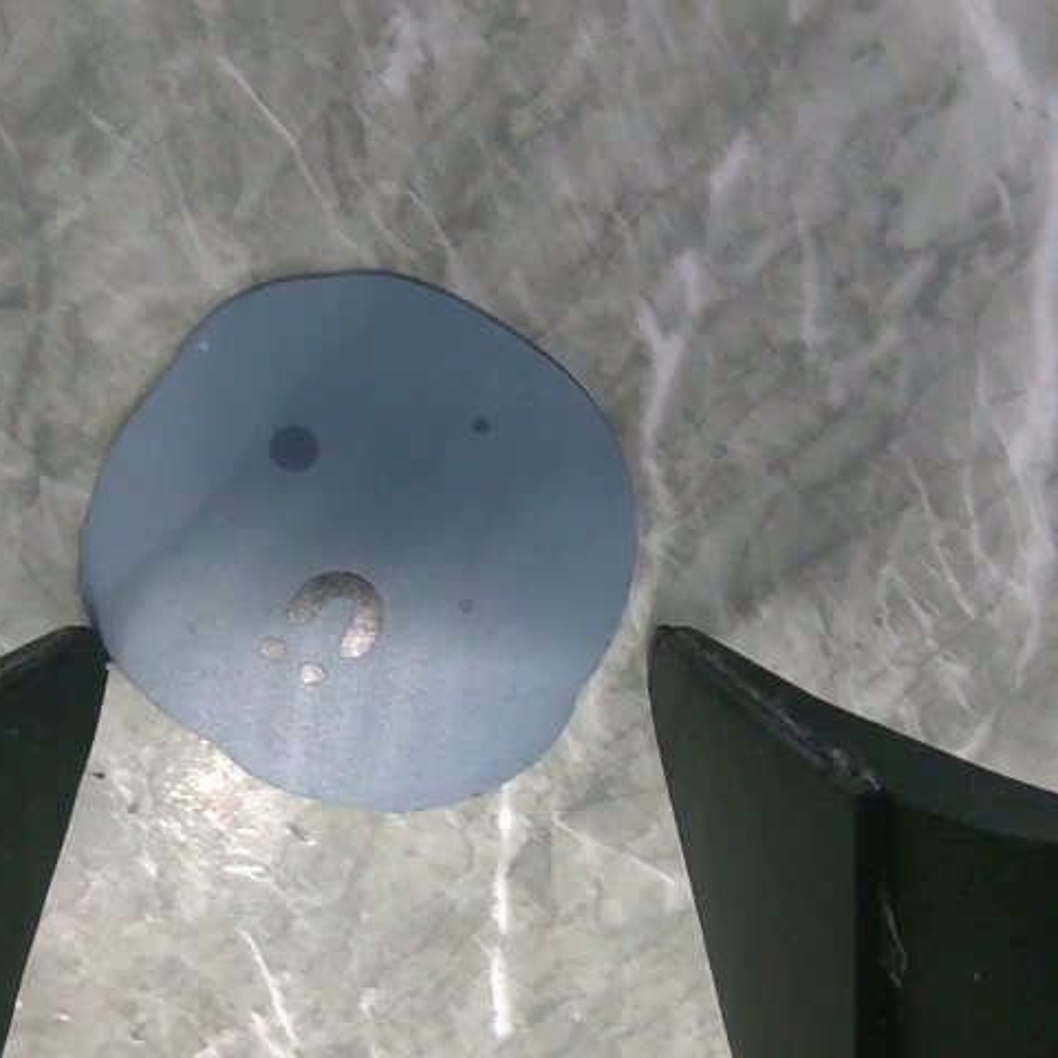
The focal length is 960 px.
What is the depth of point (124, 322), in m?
0.132
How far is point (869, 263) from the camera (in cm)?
13.0
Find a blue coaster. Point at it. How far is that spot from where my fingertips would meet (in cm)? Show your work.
Where the fingertips would meet: at (372, 644), depth ≈ 14.9 cm
Blue coaster: at (362, 527), depth ≈ 14.5 cm
Ahead = object depth − fingertip depth = 14.5 − 14.9 = -0.4 cm
Right of the fingertips ≈ -0.1 cm
Down from the fingertips ≈ -1.8 cm
Total distance = √(ahead² + right² + down²) = √((-0.4)² + (-0.1)² + (-1.8)²) = 1.8 cm
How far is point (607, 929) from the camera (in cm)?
18.1
